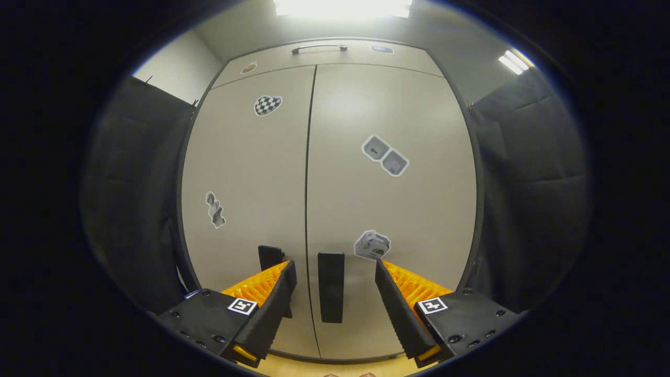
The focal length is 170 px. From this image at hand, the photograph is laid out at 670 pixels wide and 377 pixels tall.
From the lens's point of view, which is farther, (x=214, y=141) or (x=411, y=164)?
(x=214, y=141)

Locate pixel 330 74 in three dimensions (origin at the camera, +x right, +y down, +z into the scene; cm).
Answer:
(-1.0, -22.4, 21.6)

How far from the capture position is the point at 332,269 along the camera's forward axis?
0.168 meters

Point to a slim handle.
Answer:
(319, 47)

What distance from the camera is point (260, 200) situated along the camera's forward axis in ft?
0.694

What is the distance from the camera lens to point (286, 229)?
0.678 ft

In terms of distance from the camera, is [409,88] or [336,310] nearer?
[336,310]

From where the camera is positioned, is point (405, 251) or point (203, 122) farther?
point (203, 122)

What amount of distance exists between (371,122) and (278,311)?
0.826ft

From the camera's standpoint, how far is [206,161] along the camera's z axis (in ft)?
0.736

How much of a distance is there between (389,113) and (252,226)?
26.3 cm

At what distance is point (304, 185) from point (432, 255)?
0.674 ft

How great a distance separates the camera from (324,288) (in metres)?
0.168

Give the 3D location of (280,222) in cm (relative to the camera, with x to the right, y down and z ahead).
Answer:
(-7.3, 4.4, 20.8)

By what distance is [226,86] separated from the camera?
235mm

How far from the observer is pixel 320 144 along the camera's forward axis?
20.9cm

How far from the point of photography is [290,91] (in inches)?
8.66

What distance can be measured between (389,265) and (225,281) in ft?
0.924
